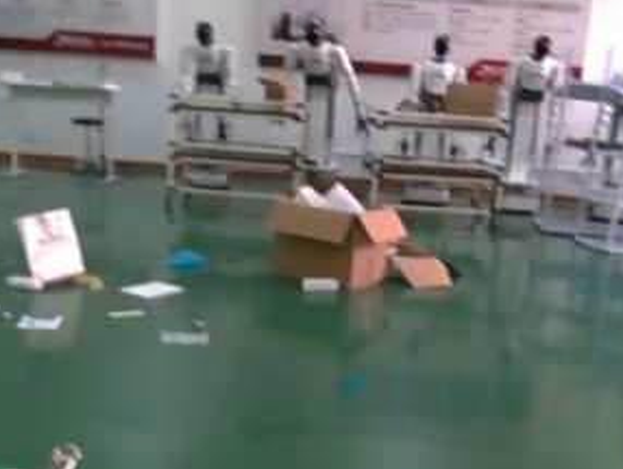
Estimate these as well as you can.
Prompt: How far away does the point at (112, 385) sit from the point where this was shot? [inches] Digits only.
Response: 122.5

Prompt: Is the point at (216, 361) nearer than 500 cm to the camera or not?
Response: Yes

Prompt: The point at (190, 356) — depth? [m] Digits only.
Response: 3.483

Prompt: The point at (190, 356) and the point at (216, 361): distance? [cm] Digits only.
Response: 11.5

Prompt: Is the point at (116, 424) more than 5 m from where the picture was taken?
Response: No

